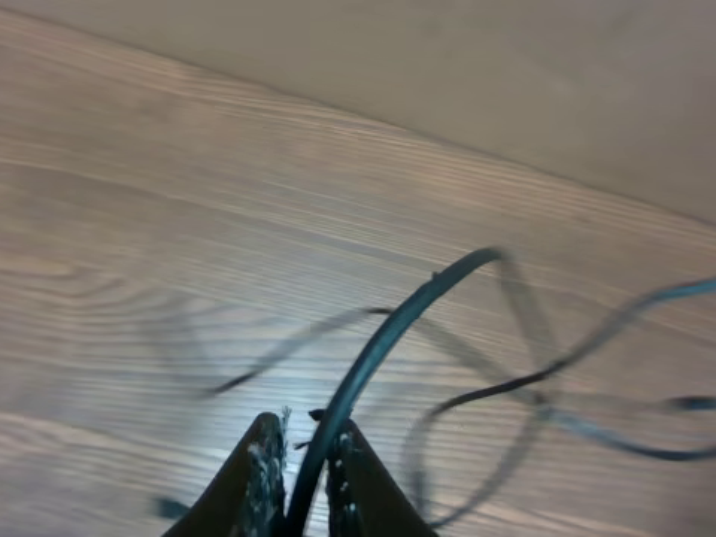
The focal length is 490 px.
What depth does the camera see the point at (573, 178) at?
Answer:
Close to 0.618 metres.
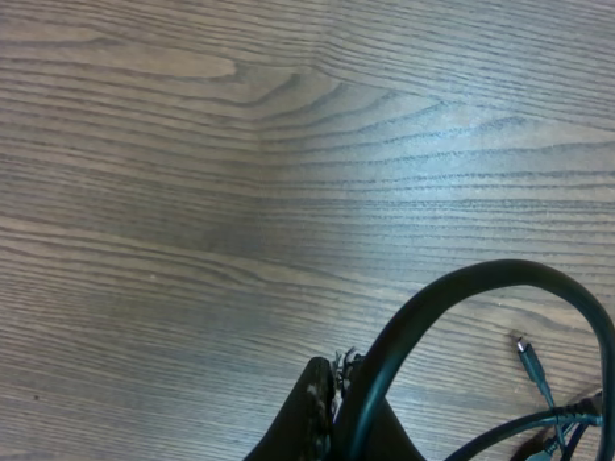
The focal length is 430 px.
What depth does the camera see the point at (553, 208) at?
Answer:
Close to 0.270 metres.
